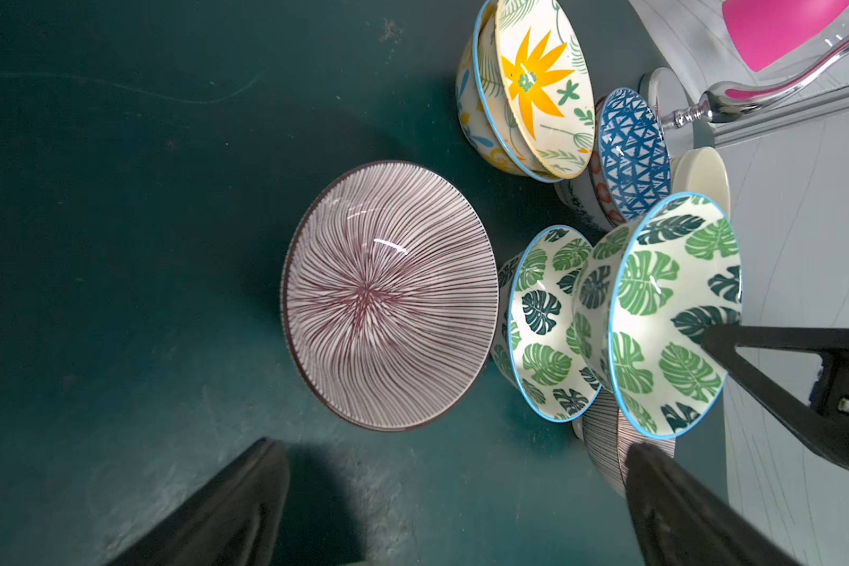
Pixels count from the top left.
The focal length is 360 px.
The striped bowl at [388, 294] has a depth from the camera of two hundred two millimetres.
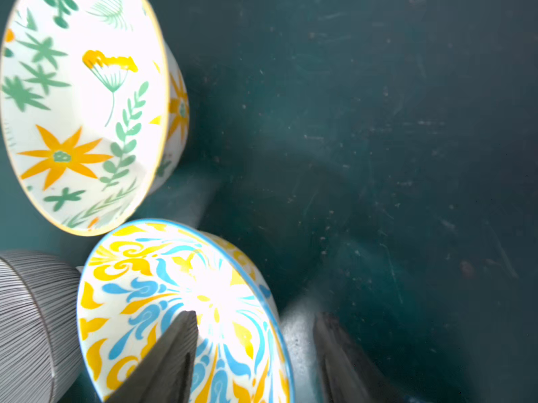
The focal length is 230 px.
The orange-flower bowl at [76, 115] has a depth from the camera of one hundred fifty millimetres.
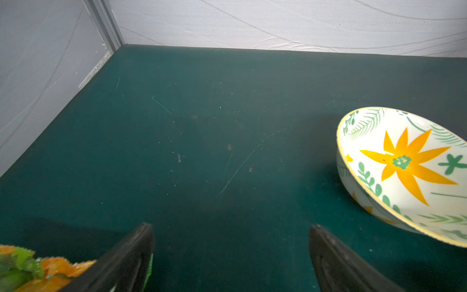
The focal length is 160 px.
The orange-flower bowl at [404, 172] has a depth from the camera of one hundred seventy-three millimetres.
